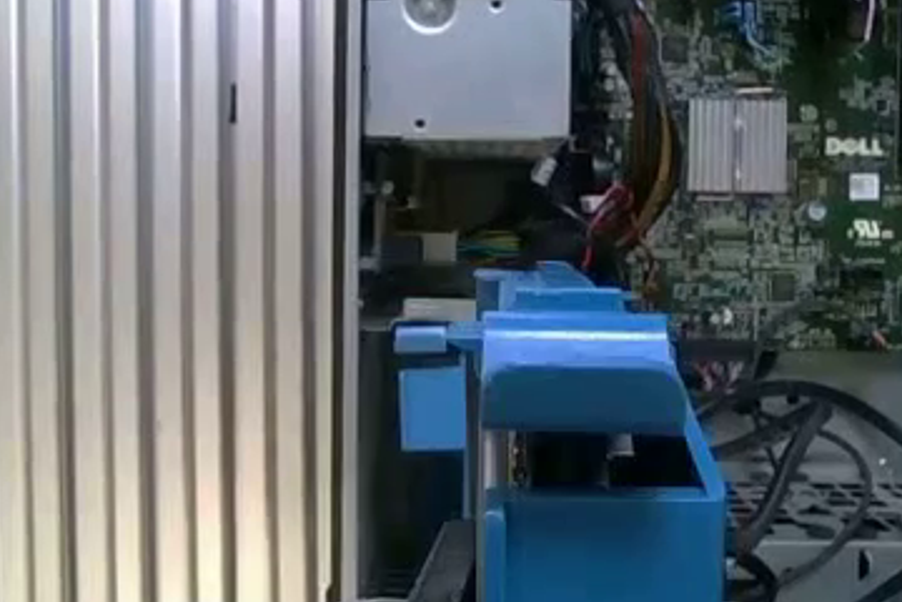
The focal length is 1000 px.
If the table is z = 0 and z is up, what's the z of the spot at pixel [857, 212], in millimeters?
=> 23 mm
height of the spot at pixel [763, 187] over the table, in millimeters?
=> 28 mm
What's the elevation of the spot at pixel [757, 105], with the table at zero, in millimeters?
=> 32 mm
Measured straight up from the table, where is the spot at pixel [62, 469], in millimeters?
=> 0 mm
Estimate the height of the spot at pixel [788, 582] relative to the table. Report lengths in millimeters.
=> 97 mm
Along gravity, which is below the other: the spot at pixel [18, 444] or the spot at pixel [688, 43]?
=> the spot at pixel [18, 444]
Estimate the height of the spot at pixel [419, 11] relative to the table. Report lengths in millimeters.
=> 164 mm
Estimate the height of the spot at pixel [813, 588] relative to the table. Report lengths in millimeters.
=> 97 mm
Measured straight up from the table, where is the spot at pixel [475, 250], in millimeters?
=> 84 mm
